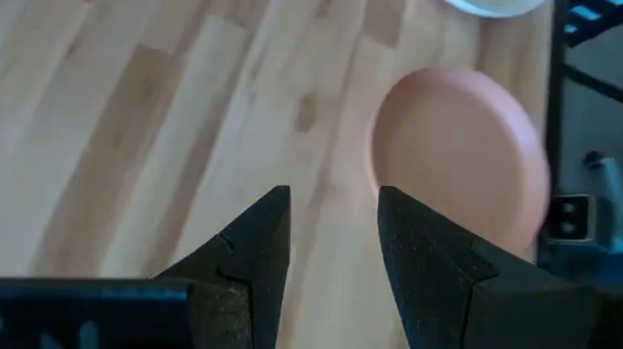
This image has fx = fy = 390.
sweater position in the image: Not in frame
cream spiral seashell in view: No
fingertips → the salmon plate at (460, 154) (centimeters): 30.1
